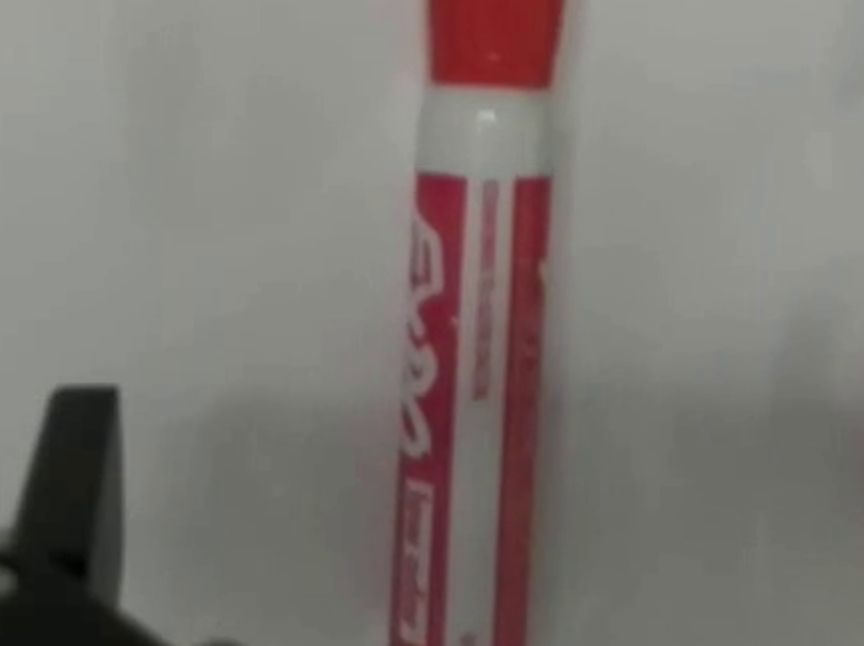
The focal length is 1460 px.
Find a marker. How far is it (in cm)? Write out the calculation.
Location: (451, 617)
Endpoints: (409, 301), (542, 309)
Size in pixels = √((542 - 409)² + (309 - 301)²) = 133 px
Real size ≈ 1.7 cm
Depth = focal length × real size / size in pixels = 1460 × 1.7 / 133 = 18.7 cm
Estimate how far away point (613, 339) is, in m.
0.201
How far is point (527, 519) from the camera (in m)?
0.190
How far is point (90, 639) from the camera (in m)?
0.108
